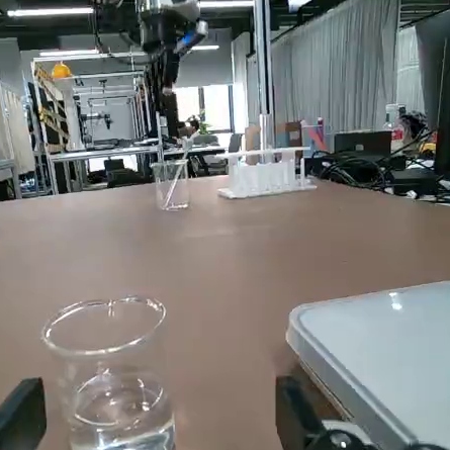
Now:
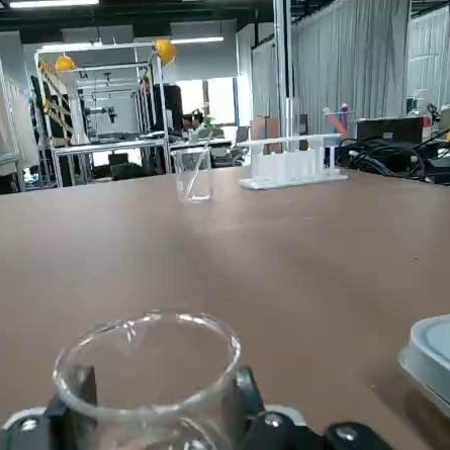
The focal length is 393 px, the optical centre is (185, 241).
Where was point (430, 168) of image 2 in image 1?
[392, 179]
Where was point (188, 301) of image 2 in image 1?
[147, 297]
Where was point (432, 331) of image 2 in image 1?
[306, 313]
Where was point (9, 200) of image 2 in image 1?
[2, 207]
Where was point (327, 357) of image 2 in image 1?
[245, 338]
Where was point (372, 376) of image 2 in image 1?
[274, 352]
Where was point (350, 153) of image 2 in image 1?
[323, 164]
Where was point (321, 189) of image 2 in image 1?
[290, 198]
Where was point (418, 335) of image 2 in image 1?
[294, 317]
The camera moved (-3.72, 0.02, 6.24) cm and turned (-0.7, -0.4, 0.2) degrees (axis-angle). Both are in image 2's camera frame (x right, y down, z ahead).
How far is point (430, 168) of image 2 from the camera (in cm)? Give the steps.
Same point in image 1: (392, 179)
Lens distortion: small
Corrected for the turn = (392, 179) rotated by (0.7, 0.4, -0.2) degrees = (396, 173)
Parallax in x = 396 − 430 = -34 px
Pixels from centre = 396 − 185 = 211 px
Depth = (focal length × move right − pixels from centre × move ahead) ÷ parallax = (393 × (-3.72) − 211 × 6.24) ÷ (-34) = (-1461.96 − 1316.64) ÷ (-34) = -2778.6 ÷ (-34) = 81.7 cm
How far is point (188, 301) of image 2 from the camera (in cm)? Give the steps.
Same point in image 1: (147, 297)
Lens distortion: small
Corrected for the turn = (147, 297) rotated by (0.7, 0.4, -0.2) degrees = (150, 292)
Parallax in x = 150 − 188 = -38 px
Pixels from centre = 150 − 185 = -35 px
Depth = (focal length × move right − pixels from centre × move ahead) ÷ parallax = (393 × (-3.72) − (-35) × 6.24) ÷ (-38) = (-1461.96 − (-218.4)) ÷ (-38) = -1243.56 ÷ (-38) = 32.7 cm
